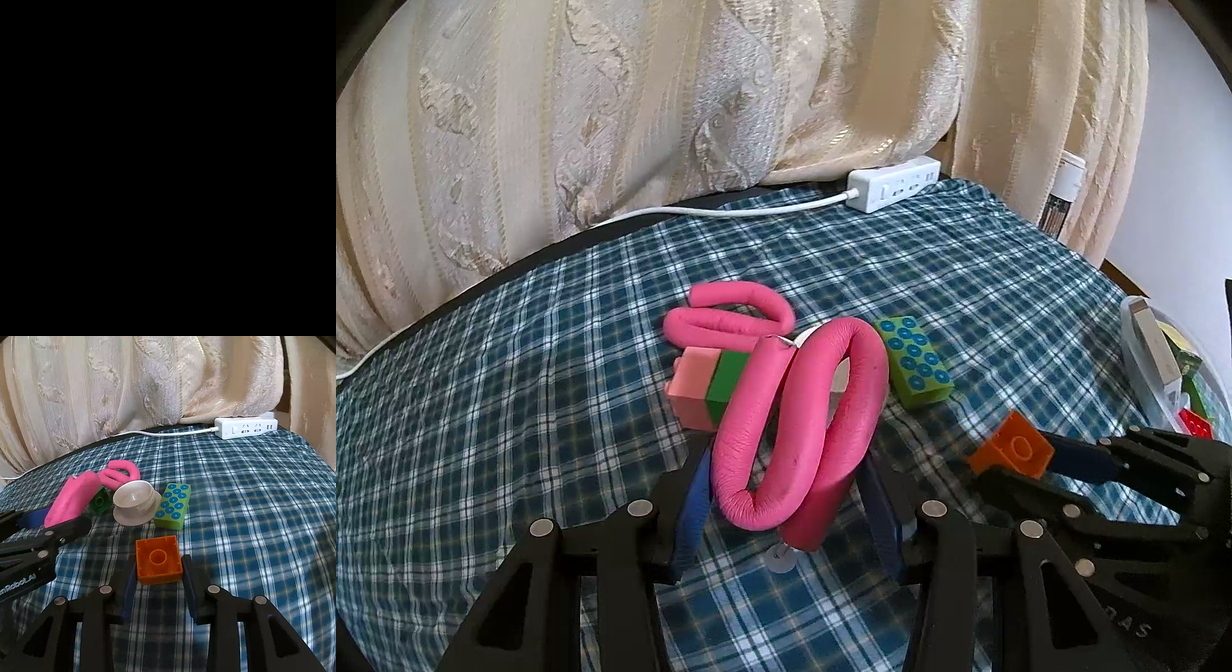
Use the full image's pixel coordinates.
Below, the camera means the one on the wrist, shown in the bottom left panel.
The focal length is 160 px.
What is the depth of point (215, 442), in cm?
28.7
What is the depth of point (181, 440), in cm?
31.4
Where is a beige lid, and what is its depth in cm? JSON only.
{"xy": [134, 501], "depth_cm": 17.8}
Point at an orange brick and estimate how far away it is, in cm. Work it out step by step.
Position in the image: (159, 560)
Opposite edges: (155, 537), (161, 583)
Apparent span = √((161 − 155)² + (583 − 537)²) = 46 px
Actual span ≈ 3.4 cm
Depth = focal length × actual span ÷ apparent span = 160 × 3.4 ÷ 46 = 11.8 cm
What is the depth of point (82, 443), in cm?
42.4
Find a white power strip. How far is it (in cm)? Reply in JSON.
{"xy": [245, 428], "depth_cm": 27.8}
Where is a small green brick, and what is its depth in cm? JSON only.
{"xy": [101, 503], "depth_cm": 20.3}
